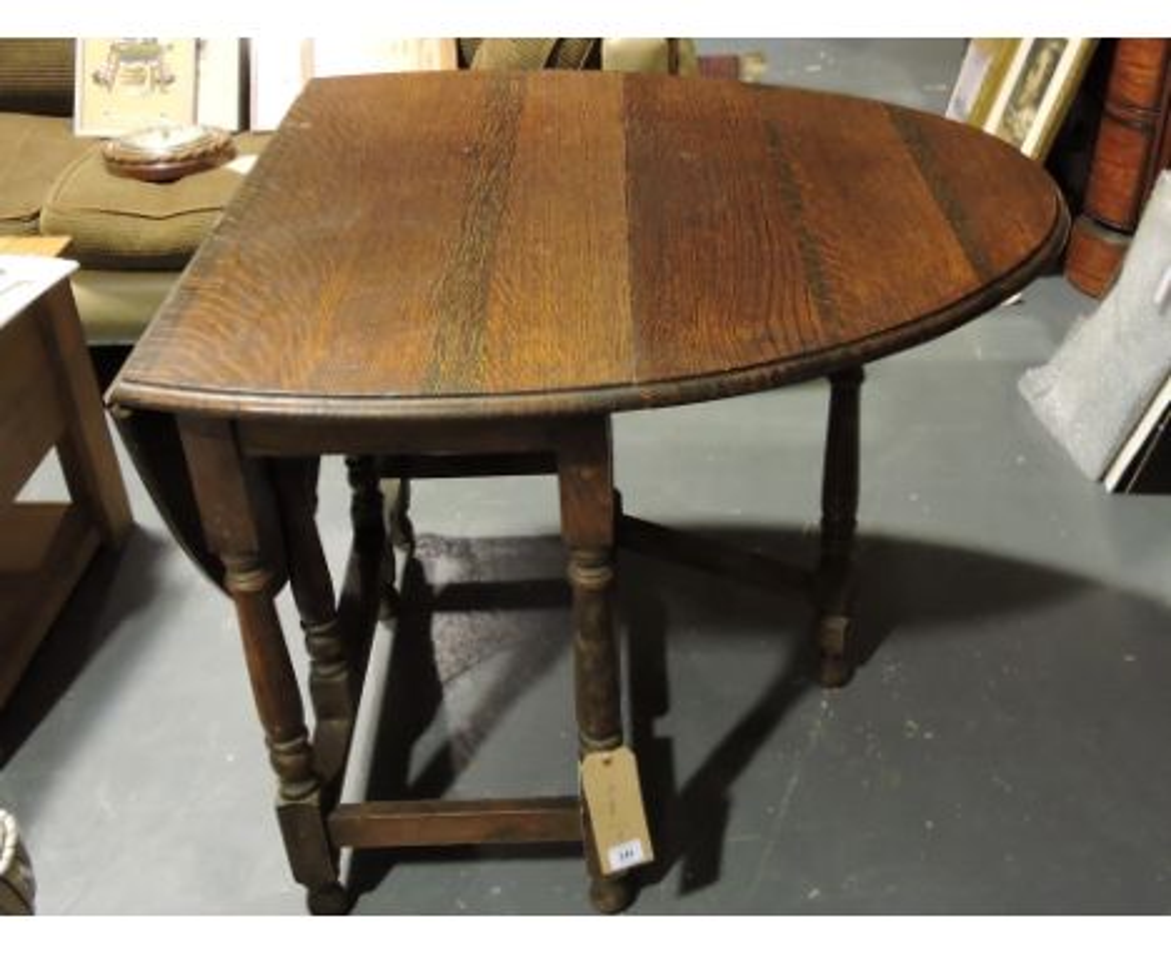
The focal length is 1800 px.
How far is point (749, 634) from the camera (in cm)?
282.2
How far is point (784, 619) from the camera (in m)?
2.852
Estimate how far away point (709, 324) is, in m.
1.914
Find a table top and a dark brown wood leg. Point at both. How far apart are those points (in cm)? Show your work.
Table top: at (584, 246), depth ≈ 207.7 cm
Dark brown wood leg: at (594, 614), depth ≈ 210.4 cm
Gap across the image ≈ 42.8 cm
Depth gap = 210.4 − 207.7 = 2.7 cm
Total distance = √(gap across the image² + depth gap²) = √(42.8² + 2.7²) = 42.9 cm
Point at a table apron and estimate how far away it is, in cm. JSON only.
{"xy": [404, 436], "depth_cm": 192.8}
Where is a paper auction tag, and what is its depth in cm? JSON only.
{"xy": [616, 809], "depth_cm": 219.4}
